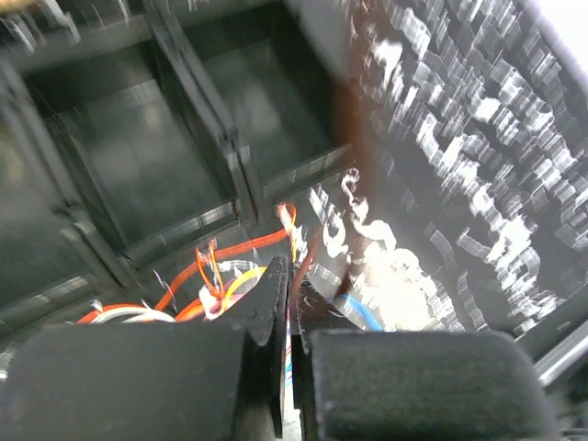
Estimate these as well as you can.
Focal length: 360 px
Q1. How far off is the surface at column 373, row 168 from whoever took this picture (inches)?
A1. 14.9 in.

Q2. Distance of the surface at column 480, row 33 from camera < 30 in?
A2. Yes.

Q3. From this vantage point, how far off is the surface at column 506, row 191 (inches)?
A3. 16.1 in.

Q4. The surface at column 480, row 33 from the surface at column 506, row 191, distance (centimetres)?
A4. 21.4 cm.

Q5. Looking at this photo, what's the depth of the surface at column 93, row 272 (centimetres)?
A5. 25.8 cm.

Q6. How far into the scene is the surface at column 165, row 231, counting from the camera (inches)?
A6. 10.9 in.

